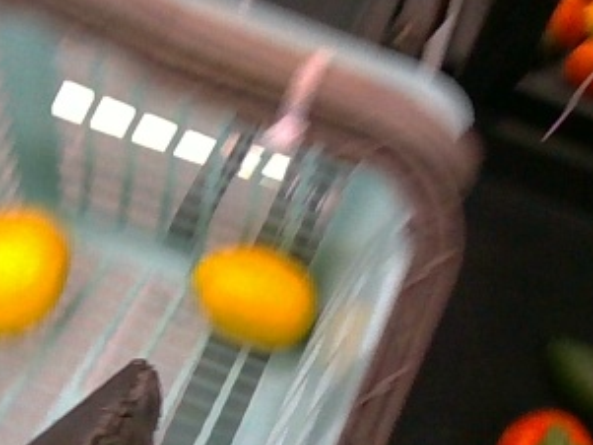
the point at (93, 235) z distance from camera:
0.511 meters
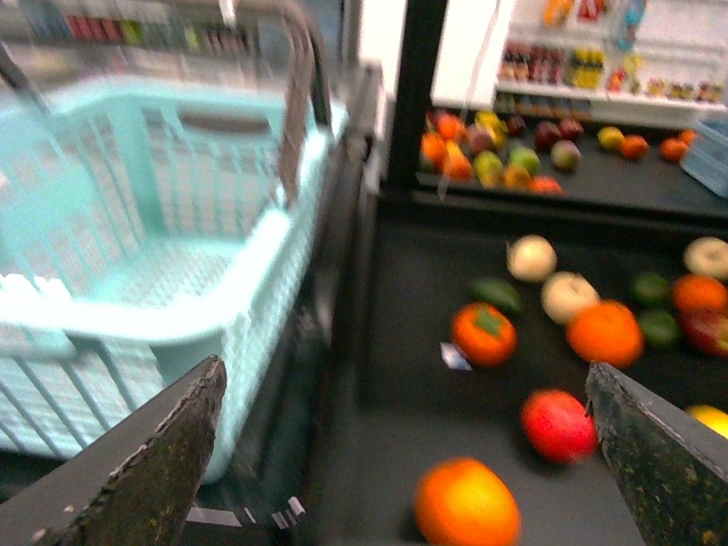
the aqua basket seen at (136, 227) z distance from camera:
0.516 meters
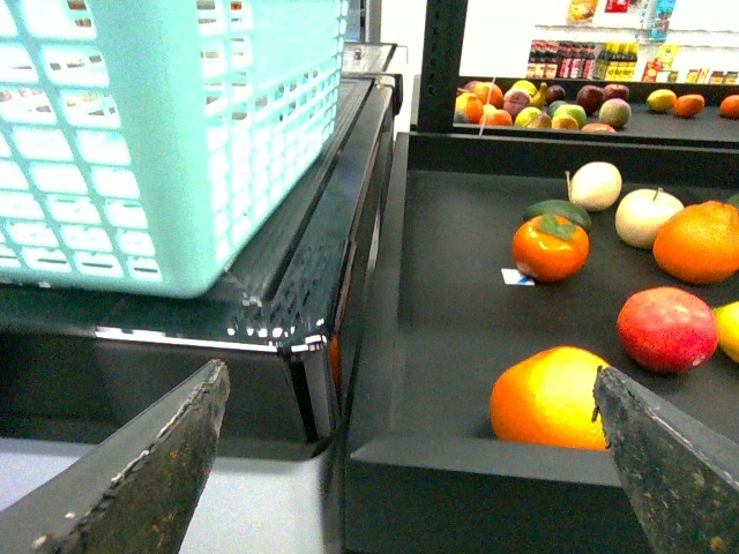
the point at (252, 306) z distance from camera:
0.189 meters
